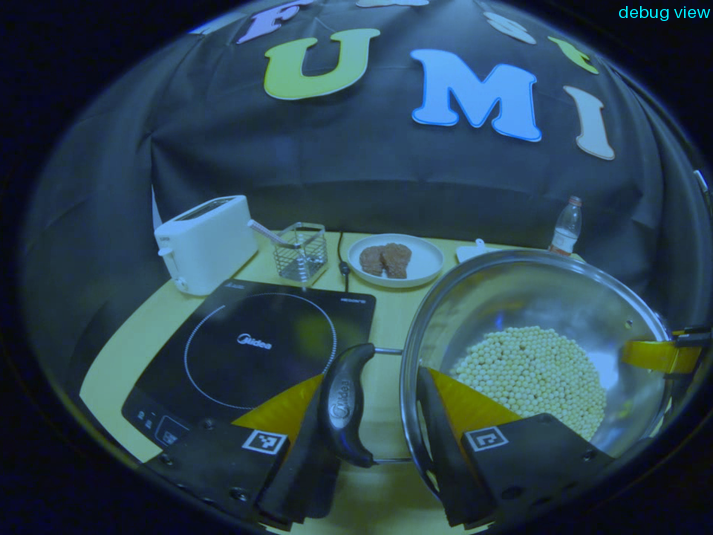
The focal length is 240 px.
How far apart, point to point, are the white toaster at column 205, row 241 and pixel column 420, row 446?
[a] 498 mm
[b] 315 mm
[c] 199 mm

a

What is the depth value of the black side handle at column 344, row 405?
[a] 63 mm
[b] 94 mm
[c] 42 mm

b

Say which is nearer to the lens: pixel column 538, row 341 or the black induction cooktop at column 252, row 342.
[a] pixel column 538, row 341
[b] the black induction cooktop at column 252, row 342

a

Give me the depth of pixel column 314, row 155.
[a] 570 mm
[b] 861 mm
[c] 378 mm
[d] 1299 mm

a

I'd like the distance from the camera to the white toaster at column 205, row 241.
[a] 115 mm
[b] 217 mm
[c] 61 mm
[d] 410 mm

d

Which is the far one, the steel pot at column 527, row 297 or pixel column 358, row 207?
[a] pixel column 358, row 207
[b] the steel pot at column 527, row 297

a

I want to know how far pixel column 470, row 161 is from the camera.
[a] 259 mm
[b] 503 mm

b

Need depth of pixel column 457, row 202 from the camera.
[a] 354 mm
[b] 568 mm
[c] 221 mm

b

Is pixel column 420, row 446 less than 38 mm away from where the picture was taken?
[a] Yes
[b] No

b

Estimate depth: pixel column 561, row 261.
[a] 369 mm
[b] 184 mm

b

